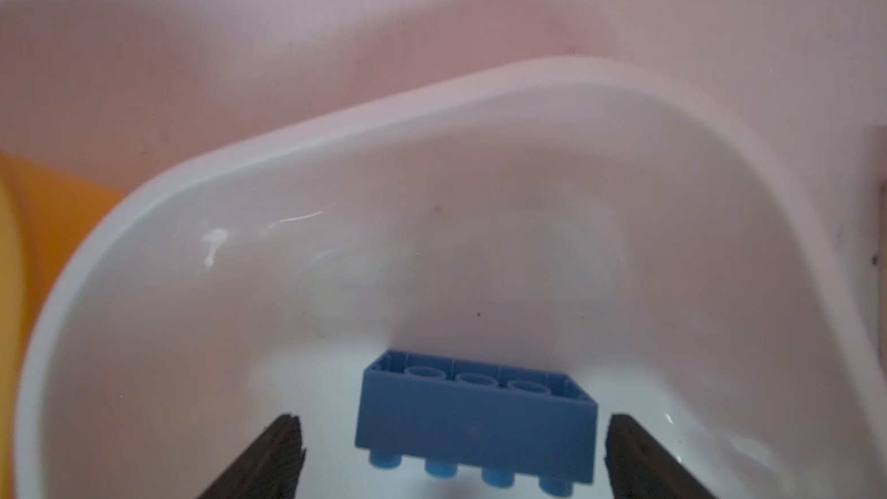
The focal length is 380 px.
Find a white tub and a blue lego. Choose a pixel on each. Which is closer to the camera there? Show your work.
White tub: pixel (541, 213), depth ≈ 13.3 cm
Blue lego: pixel (502, 420), depth ≈ 10.1 cm
Depths: 10.1 < 13.3
Closer: blue lego
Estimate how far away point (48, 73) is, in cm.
16.0
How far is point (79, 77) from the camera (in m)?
0.16
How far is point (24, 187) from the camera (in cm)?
9.0
